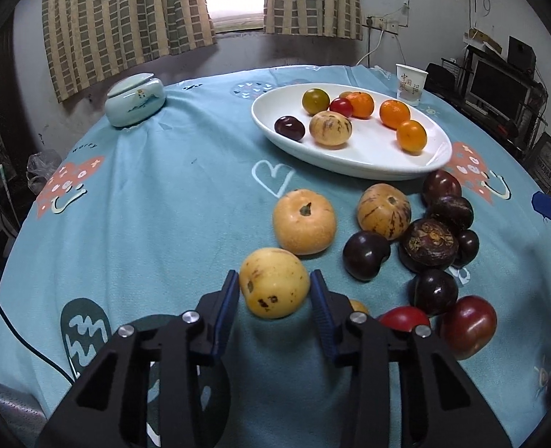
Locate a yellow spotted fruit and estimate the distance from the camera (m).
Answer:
(274, 288), 0.103 m

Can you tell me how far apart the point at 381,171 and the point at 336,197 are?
0.146 feet

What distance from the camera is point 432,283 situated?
10.0 cm

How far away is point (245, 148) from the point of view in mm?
234

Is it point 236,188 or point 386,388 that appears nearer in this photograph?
point 386,388

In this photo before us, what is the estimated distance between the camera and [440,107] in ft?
1.116

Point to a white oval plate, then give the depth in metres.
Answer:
[368,155], 0.215 metres

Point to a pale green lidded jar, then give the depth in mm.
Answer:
(134, 99), 304 mm

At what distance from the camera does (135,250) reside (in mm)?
151

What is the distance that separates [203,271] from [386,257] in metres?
0.121

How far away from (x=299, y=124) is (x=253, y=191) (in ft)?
0.303

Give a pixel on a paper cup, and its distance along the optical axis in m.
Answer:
(411, 84), 0.319 m

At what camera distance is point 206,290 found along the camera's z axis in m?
0.133

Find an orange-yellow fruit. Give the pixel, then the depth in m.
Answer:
[304,221], 0.137 m

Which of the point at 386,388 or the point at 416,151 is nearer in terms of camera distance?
the point at 386,388

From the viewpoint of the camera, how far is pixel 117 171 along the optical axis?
22.4 cm

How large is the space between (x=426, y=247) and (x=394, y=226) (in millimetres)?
27

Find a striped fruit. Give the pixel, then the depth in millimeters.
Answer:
(384, 210), 135 millimeters

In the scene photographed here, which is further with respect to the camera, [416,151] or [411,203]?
[416,151]

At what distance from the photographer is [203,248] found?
154mm

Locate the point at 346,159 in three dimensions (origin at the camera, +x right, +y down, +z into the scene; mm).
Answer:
(55, -50, 160)

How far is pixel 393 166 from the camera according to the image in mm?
154

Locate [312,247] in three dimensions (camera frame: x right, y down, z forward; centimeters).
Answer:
(2.3, 1.5, 13.7)
